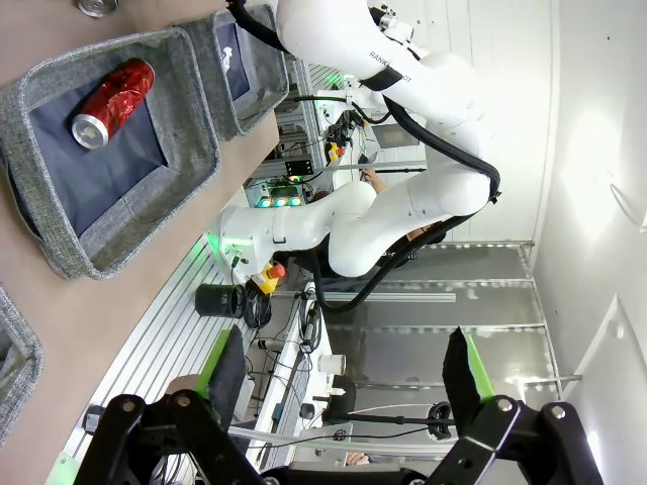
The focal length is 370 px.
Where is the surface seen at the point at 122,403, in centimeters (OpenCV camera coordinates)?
(-6.0, 4.6, 8.9)

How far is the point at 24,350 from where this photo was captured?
233 millimetres

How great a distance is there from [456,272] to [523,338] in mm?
1006

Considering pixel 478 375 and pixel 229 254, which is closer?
pixel 478 375

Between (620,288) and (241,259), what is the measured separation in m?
2.378

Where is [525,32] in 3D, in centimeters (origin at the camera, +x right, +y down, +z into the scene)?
(167.4, -180.6, 240.6)

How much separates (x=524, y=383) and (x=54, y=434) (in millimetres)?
3347

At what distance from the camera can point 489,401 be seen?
9.4 centimetres

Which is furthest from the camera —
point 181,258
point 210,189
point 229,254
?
point 229,254

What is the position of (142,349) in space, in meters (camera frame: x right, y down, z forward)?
(-0.363, 0.201, 0.641)

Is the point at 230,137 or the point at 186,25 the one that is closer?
the point at 186,25

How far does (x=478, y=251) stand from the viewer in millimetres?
3845

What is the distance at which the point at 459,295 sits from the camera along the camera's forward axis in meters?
3.489

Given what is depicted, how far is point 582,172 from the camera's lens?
2.379m

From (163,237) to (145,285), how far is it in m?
0.081

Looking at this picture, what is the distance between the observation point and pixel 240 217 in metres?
0.926

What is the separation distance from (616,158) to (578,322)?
54.89 inches

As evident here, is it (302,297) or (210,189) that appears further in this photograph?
(302,297)

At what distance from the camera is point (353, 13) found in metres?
0.306

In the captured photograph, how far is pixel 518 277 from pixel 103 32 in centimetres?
397.1

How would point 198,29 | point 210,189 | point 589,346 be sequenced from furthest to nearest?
point 589,346
point 210,189
point 198,29

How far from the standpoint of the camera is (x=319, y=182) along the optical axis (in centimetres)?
212.5

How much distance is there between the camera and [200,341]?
0.845 m
